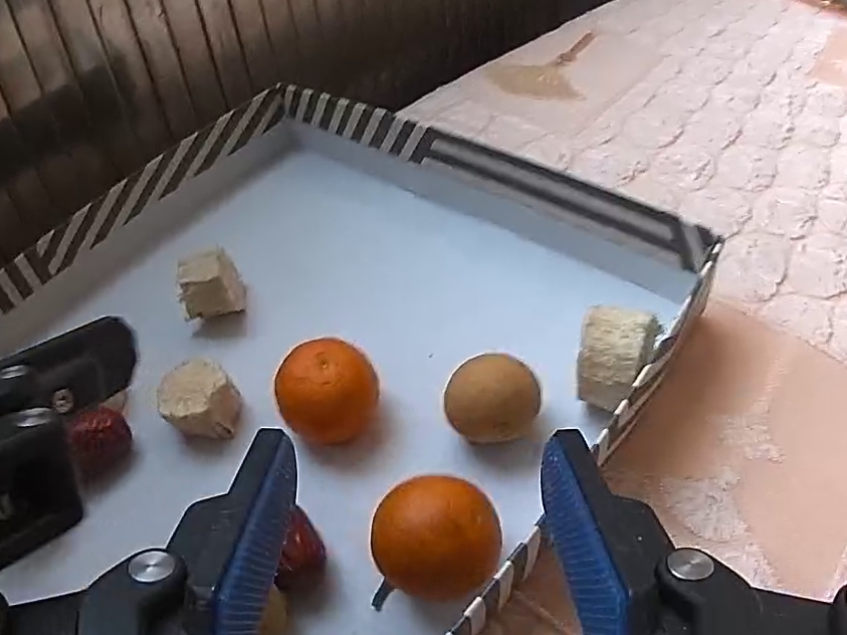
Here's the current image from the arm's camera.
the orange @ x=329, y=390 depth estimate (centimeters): 17.4
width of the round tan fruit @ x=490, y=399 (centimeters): 2.7
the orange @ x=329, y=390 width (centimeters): 3.1
